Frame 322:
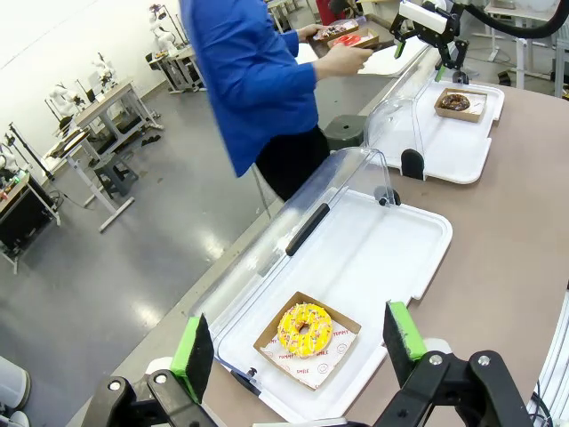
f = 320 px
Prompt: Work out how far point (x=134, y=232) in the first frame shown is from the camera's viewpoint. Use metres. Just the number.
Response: 2.65

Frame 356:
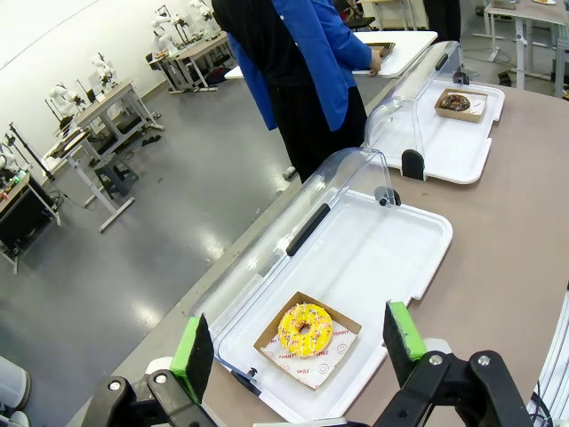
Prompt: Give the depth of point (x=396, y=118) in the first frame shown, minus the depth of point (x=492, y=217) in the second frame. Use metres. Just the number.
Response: 0.14

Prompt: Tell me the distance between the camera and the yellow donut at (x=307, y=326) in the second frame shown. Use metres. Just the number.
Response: 0.52

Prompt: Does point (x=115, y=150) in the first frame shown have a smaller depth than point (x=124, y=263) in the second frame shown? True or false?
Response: false

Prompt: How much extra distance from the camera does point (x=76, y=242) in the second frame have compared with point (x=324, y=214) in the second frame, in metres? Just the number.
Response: 2.49

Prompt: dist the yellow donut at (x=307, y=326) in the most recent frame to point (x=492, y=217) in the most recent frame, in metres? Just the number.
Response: 0.42

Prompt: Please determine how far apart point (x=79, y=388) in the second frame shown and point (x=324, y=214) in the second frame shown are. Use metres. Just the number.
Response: 2.23

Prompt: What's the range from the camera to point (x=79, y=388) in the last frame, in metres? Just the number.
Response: 1.67

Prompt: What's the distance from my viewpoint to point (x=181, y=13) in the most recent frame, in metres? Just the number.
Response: 4.73

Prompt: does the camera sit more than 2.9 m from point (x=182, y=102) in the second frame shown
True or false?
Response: true

